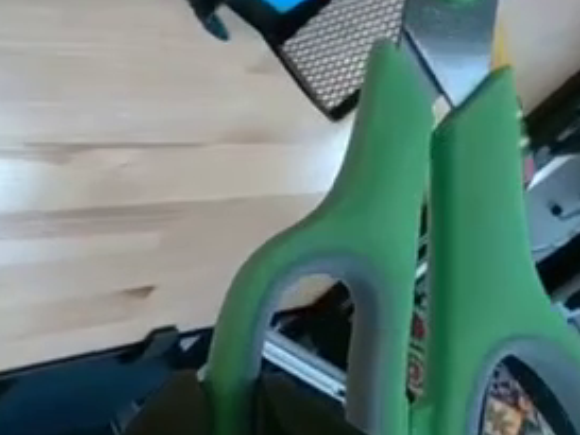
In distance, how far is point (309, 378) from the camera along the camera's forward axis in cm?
65.6

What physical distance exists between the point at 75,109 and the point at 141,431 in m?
0.22

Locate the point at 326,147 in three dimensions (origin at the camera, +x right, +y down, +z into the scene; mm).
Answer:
(20, -41, 425)

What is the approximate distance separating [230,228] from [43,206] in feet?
0.51

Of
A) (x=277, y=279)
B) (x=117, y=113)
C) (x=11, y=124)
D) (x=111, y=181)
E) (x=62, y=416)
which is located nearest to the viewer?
(x=277, y=279)

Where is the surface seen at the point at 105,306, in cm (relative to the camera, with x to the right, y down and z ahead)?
(-12.4, 6.0, 44.8)

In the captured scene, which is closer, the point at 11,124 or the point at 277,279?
the point at 277,279

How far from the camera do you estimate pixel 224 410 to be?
0.10 meters

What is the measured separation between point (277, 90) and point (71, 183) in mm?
109

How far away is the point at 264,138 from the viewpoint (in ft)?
1.24

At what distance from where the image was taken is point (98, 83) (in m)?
0.27

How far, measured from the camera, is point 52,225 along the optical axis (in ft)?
1.10

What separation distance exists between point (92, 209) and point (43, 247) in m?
0.03

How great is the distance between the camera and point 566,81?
53.7 centimetres

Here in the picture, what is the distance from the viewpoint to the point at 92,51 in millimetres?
254

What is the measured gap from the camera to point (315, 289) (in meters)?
0.69

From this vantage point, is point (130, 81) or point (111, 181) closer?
point (130, 81)

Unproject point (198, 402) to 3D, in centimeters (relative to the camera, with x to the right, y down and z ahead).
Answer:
(-1.2, 2.5, 9.0)

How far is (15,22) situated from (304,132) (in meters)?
0.20

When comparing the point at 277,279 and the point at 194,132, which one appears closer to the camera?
the point at 277,279

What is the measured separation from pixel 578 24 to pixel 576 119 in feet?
0.34

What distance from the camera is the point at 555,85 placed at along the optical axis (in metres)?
0.53

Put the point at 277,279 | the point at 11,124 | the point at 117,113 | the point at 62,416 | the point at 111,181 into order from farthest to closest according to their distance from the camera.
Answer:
the point at 62,416 → the point at 111,181 → the point at 117,113 → the point at 11,124 → the point at 277,279
